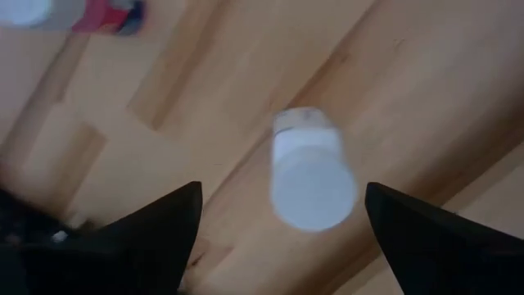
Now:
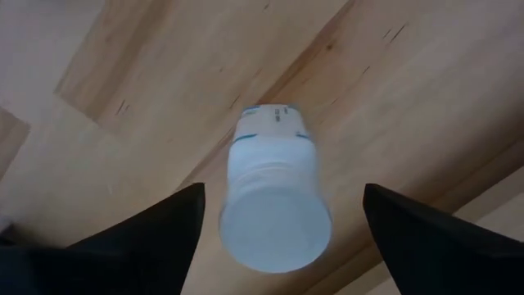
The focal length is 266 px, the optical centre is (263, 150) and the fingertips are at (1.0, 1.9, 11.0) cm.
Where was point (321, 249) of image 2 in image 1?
[347, 210]
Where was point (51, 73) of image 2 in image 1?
[124, 94]
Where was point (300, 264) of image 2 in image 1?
[331, 223]
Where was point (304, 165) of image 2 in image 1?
[331, 147]
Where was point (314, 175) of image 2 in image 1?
[339, 155]
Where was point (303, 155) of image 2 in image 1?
[330, 141]
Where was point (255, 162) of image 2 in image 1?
[294, 147]
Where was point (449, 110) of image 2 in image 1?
[446, 107]
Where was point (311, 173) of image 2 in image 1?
[337, 153]
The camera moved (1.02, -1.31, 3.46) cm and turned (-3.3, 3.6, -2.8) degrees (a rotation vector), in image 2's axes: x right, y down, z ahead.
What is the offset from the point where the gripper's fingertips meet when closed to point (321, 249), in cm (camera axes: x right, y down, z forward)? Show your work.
Same point in image 1: (347, 210)
Lens distortion: small
Without the rotation = (347, 210) rotated by (3.3, -3.6, 2.8) degrees = (326, 197)
Parallax in y = 197 - 249 = -52 px
Pixels from centre = 197 - 150 = 47 px
Depth = (focal length × move down - pixels from centre × move ahead) / parallax = (266 × (-1.31) - 47 × 3.46) / (-52) = (-348.46 - 162.62) / (-52) = -511.08 / (-52) = 9.8 cm
Right of the camera = (x - centre x) × depth / focal length = (321 - 263) × 9.8 / 266 = 2.1 cm
Down from the camera = (y - centre y) × depth / focal length = (249 - 150) × 9.8 / 266 = 3.6 cm
Offset = (right, down, depth) - fingertips = (2.1, 3.6, 9.8) - (1.0, 1.9, 11.0) = (1.1, 1.7, -1.2) cm
Between the fingers? maybe
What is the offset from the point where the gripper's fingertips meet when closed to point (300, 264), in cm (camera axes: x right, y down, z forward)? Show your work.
Same point in image 1: (331, 223)
Lens distortion: small
Without the rotation = (331, 223) rotated by (3.3, -3.6, 2.8) degrees = (309, 209)
Parallax in y = 209 - 264 = -55 px
Pixels from centre = 209 - 150 = 59 px
Depth = (focal length × move down - pixels from centre × move ahead) / parallax = (266 × (-1.31) - 59 × 3.46) / (-55) = (-348.46 - 204.14) / (-55) = -552.6 / (-55) = 10.0 cm
Right of the camera = (x - centre x) × depth / focal length = (300 - 263) × 10.0 / 266 = 1.4 cm
Down from the camera = (y - centre y) × depth / focal length = (264 - 150) × 10.0 / 266 = 4.3 cm
Offset = (right, down, depth) - fingertips = (1.4, 4.3, 10.0) - (1.0, 1.9, 11.0) = (0.4, 2.4, -1.0) cm
Between the fingers? no
